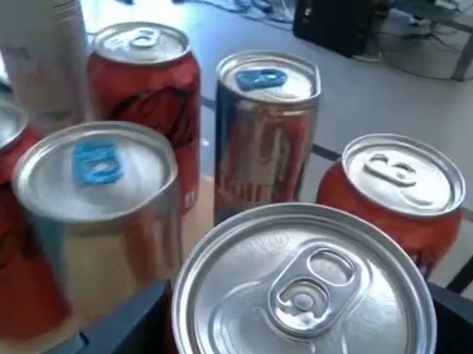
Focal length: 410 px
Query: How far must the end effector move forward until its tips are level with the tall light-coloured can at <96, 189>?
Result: 0.032 metres
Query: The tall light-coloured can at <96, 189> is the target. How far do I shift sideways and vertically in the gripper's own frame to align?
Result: left: 0.064 metres / up: 0.021 metres
